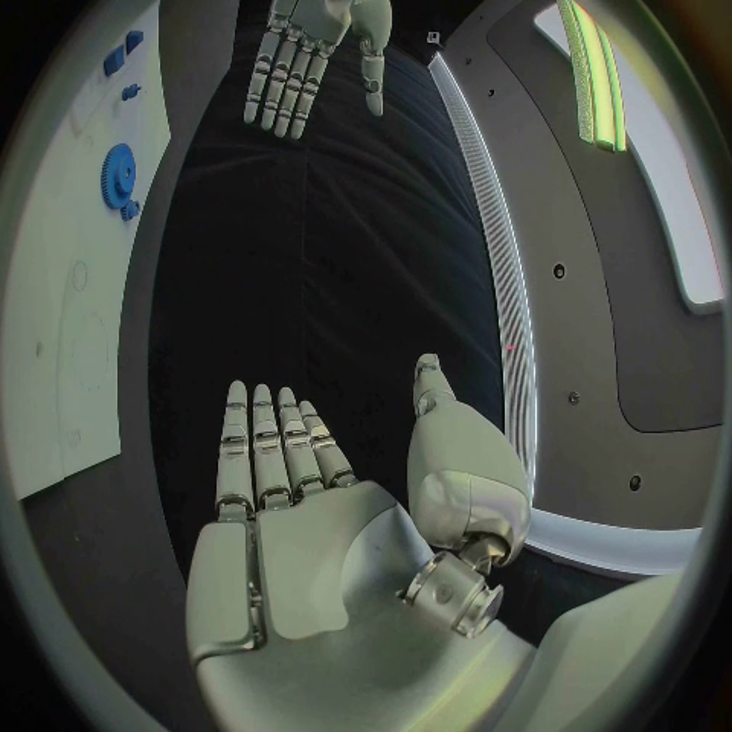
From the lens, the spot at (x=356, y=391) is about 65.6cm away.
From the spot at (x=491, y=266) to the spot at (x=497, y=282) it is 10.4cm.
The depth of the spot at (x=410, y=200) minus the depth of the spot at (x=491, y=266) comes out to -33.1cm.
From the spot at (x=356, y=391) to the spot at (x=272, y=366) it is 26.6cm.
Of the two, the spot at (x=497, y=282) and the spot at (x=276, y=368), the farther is the spot at (x=497, y=282).
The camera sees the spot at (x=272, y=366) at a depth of 53.6cm.
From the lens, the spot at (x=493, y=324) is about 113.3cm away.
